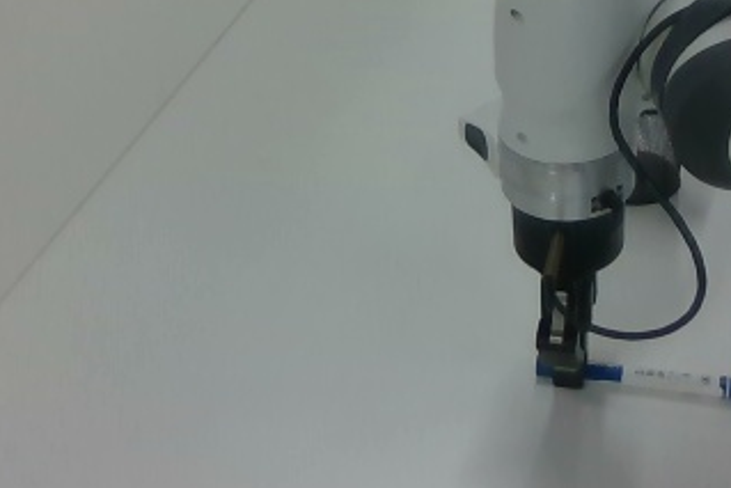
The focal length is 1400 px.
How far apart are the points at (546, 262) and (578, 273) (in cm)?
2.2
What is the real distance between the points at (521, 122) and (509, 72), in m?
0.04
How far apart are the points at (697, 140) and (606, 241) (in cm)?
15.6
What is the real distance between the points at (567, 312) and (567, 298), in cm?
1.0
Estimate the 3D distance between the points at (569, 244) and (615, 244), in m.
0.04
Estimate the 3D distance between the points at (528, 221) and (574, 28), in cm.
15.9
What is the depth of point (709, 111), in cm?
75.9
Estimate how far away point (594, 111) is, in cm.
83.6
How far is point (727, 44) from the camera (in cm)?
76.6
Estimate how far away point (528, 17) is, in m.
0.80
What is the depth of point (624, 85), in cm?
83.6
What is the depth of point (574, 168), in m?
0.86
